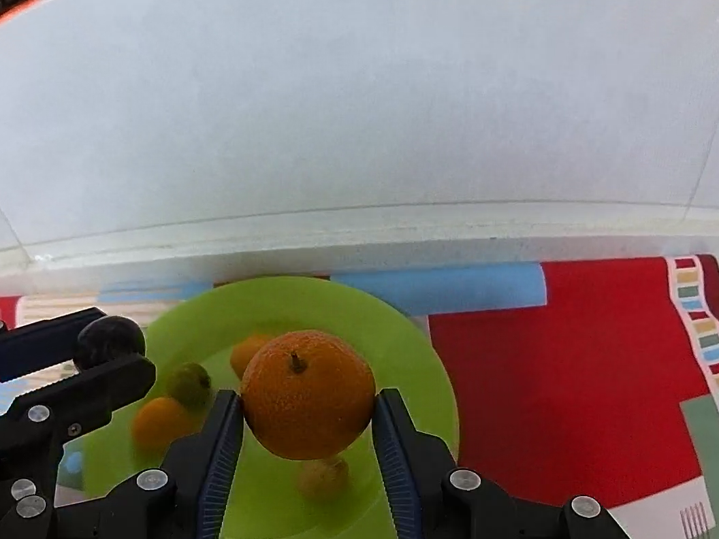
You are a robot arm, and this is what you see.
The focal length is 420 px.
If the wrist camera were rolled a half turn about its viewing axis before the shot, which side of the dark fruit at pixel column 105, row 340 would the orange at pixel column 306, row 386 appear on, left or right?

Left

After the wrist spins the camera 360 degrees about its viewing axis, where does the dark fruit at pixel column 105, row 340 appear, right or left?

Left

